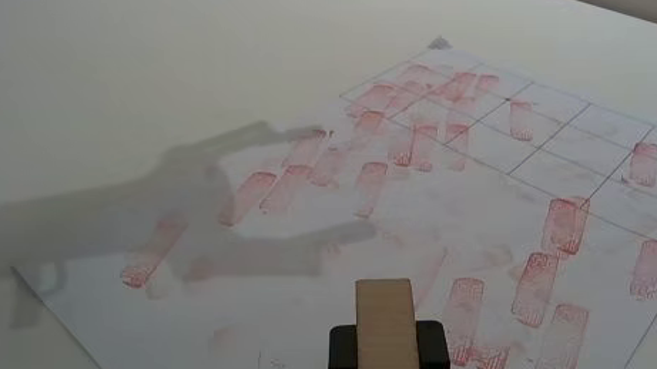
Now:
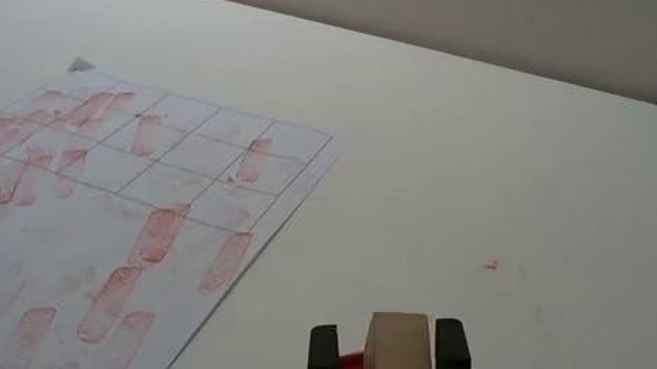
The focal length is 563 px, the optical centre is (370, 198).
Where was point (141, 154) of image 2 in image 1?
[523, 139]
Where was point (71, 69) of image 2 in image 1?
[431, 46]
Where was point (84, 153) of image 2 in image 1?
[466, 129]
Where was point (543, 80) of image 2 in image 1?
out of view
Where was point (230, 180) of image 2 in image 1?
[624, 181]
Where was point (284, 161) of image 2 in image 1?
out of view
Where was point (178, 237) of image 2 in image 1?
[588, 232]
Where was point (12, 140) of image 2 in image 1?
[394, 107]
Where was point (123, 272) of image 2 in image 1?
[541, 258]
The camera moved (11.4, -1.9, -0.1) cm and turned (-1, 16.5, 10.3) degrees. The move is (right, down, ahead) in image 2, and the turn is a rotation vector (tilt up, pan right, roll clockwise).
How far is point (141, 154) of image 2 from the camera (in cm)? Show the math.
Match in image 1: (523, 139)
Lens distortion: small
Without the rotation = (523, 139) rotated by (1, -16.5, -10.3) degrees = (345, 120)
Shift in x = 345 − 141 = 204 px
Pixels from centre = 345 − 370 = -25 px
Depth = (focal length × move right − pixels from centre × move ahead) / shift = (563 × 11.4 − (-25) × (-0.1)) / 204 = (6418.2 − 2.5) / 204 = 6415.7 / 204 = 31.4 cm
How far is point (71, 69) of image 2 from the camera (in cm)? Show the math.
Match in image 1: (431, 46)
Lens distortion: small
Without the rotation = (431, 46) rotated by (1, -16.5, -10.3) degrees = (238, 39)
Shift in x = 238 − 71 = 167 px
Pixels from centre = 238 − 370 = -132 px
Depth = (focal length × move right − pixels from centre × move ahead) / shift = (563 × 11.4 − (-132) × (-0.1)) / 167 = (6418.2 − 13.2) / 167 = 6405 / 167 = 38.4 cm
